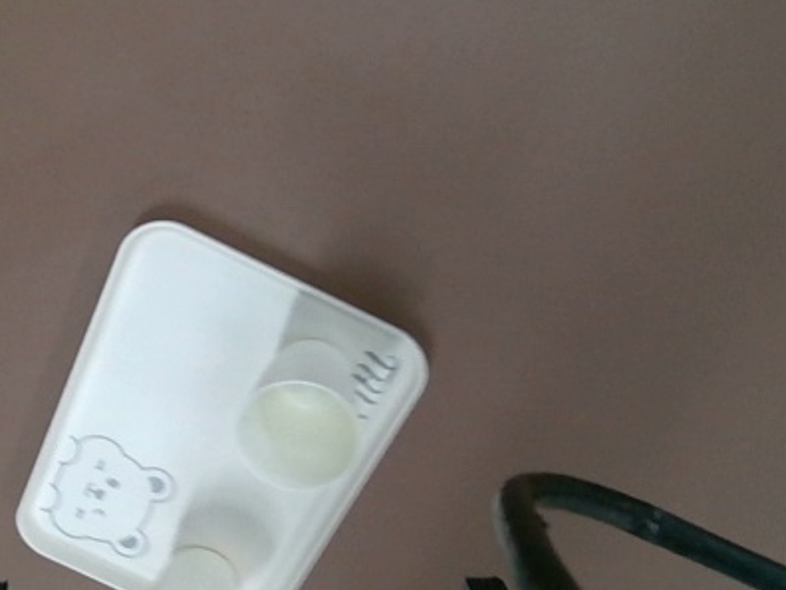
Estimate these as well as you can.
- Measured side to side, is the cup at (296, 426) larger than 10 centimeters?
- no
